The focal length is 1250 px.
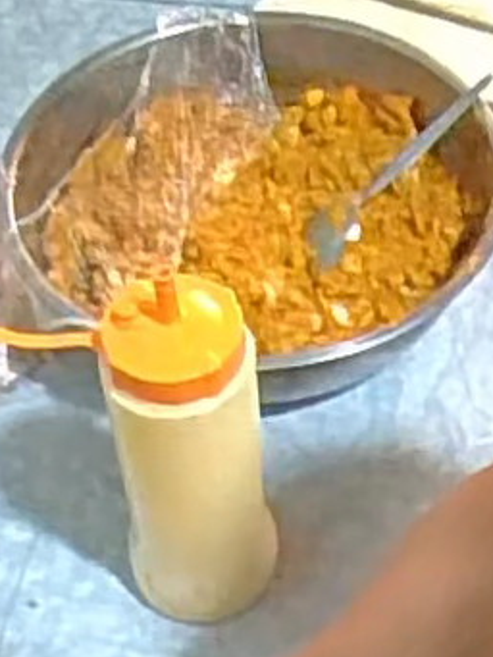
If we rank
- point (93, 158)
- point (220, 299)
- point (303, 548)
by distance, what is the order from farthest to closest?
1. point (93, 158)
2. point (303, 548)
3. point (220, 299)

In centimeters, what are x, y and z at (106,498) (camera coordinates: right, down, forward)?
(-8.0, 9.8, 72.9)

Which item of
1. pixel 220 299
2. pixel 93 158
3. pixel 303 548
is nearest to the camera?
pixel 220 299

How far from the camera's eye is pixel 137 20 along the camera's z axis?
3.241ft

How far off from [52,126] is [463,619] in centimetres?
49.1

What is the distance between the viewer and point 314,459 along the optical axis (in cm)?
70.9

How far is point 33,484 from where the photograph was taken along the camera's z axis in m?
0.723

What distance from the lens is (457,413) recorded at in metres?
0.725

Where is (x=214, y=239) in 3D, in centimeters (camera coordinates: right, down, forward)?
(-1.8, -5.2, 73.3)

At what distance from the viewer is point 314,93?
2.714ft

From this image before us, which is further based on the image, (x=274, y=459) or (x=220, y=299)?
(x=274, y=459)

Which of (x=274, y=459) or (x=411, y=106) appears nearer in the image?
(x=274, y=459)

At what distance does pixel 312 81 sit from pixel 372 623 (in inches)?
20.91

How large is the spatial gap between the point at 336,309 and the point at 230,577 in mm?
173

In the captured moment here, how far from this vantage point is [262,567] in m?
0.644

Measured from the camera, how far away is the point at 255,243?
74.2 centimetres

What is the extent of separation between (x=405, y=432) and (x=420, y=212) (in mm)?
131

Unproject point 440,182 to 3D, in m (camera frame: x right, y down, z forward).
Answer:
(0.121, -0.091, 0.778)

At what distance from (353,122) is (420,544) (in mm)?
466

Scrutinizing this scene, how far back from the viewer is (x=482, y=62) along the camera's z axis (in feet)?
2.915

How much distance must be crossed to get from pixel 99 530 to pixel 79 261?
6.01 inches

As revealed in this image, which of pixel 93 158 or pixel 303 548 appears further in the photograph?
pixel 93 158

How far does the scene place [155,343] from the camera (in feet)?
1.690
